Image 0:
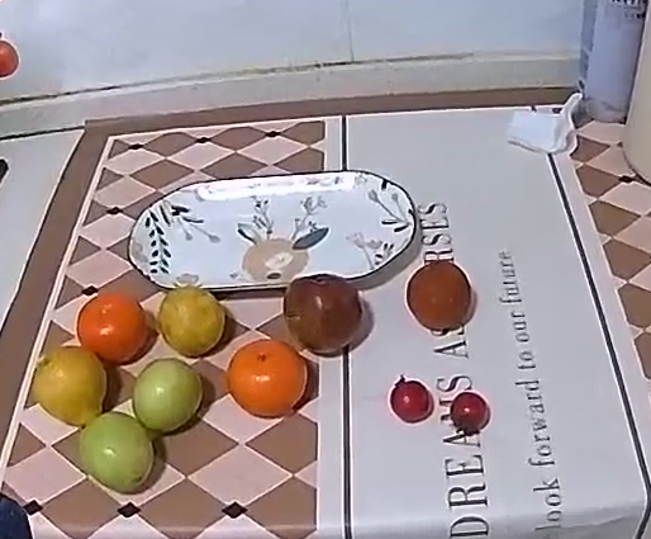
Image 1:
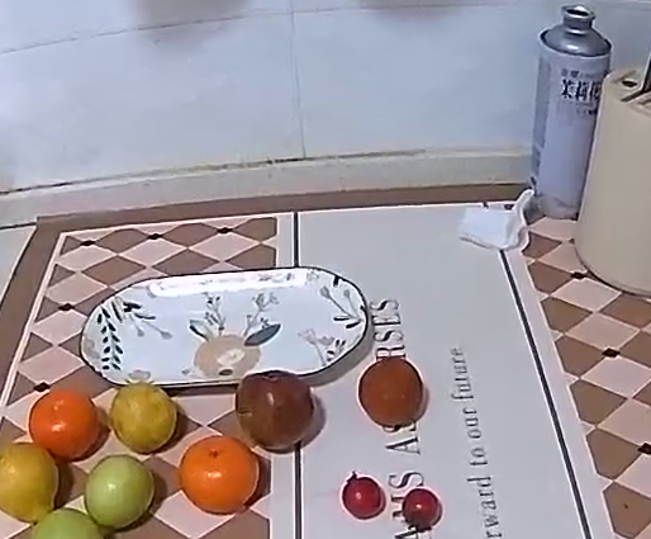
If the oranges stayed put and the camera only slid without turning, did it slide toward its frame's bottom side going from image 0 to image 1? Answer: no
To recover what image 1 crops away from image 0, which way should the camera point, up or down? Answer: down
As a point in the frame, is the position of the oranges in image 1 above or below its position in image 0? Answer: below
